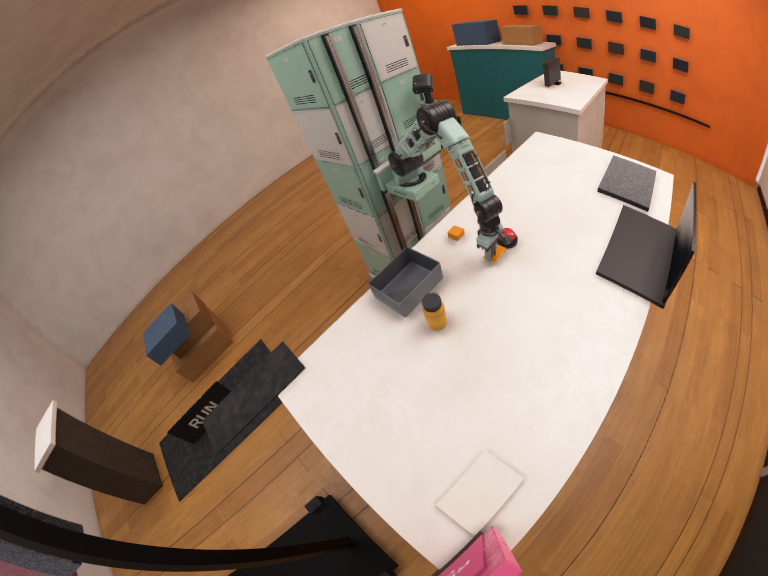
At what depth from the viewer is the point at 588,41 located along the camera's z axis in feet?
7.325

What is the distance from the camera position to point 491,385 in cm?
82.5

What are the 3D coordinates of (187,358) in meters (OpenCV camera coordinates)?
(-1.630, 0.585, 2.120)

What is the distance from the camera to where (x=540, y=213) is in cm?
119.4

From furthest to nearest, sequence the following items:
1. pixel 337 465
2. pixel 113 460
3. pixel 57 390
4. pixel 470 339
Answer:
1. pixel 57 390
2. pixel 113 460
3. pixel 470 339
4. pixel 337 465

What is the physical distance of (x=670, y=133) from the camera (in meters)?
2.246

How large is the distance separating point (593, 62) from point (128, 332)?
7.088 m

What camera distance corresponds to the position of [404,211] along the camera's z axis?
5.266ft

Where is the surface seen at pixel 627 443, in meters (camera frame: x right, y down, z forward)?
(1.281, 0.818, 1.092)

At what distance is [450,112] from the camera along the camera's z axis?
82.6cm

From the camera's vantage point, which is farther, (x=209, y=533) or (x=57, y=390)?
(x=57, y=390)

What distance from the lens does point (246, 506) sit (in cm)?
145.0

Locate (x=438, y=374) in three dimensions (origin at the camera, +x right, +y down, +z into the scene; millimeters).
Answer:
(167, 265, 899)

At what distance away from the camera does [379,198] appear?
1.443 meters

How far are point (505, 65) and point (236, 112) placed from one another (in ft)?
11.968

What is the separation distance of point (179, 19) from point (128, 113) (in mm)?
1396

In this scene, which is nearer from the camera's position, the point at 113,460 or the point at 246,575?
the point at 246,575

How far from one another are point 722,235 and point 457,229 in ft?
9.119

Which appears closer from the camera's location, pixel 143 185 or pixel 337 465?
pixel 337 465

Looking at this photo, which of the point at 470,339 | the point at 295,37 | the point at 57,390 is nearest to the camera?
the point at 470,339

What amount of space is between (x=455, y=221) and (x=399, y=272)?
0.364 meters

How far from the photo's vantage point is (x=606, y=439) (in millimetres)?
1158

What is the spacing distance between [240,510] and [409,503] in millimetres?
1509
